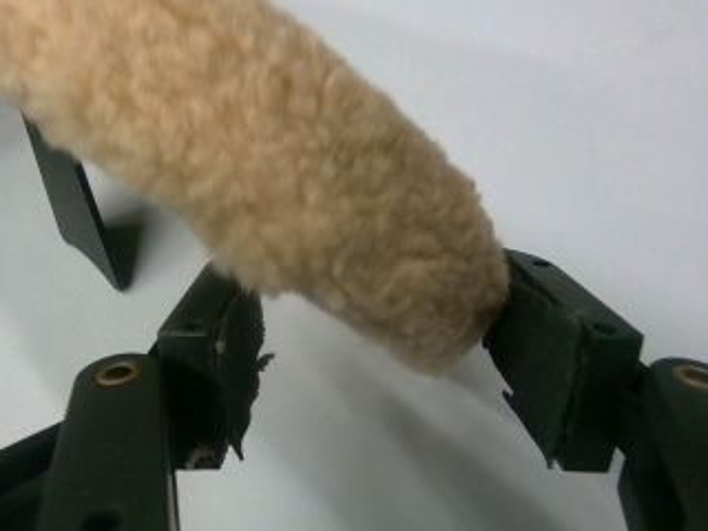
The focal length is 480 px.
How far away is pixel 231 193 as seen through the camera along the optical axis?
0.067 m

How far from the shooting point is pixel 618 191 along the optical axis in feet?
0.566

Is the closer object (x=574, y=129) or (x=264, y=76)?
(x=264, y=76)

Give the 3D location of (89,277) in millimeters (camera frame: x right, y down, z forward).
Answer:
(-109, 5, 191)

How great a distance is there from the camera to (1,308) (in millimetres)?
190

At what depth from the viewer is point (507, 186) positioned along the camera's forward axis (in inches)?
7.13

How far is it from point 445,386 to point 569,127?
11.5 cm

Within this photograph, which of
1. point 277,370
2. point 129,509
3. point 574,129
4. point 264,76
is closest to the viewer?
point 129,509

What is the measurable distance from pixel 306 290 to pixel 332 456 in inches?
3.30

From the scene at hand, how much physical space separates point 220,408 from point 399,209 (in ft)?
0.136

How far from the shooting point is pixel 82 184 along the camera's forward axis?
0.166m

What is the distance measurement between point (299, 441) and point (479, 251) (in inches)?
3.51

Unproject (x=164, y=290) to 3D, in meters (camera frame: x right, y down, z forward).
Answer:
(-0.073, 0.010, 0.181)

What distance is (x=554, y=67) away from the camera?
0.209 meters

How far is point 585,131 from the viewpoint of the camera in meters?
0.188

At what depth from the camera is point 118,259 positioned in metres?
0.193

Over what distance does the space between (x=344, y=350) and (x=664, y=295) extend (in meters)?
0.100

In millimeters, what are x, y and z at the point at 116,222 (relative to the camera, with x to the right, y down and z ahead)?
(-104, -19, 205)

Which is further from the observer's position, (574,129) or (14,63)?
(574,129)

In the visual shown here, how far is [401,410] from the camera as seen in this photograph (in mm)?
145

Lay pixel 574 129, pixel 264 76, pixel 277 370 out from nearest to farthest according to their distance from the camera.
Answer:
pixel 264 76 < pixel 277 370 < pixel 574 129

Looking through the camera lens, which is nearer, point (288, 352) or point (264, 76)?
point (264, 76)

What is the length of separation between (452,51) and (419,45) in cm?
1.7
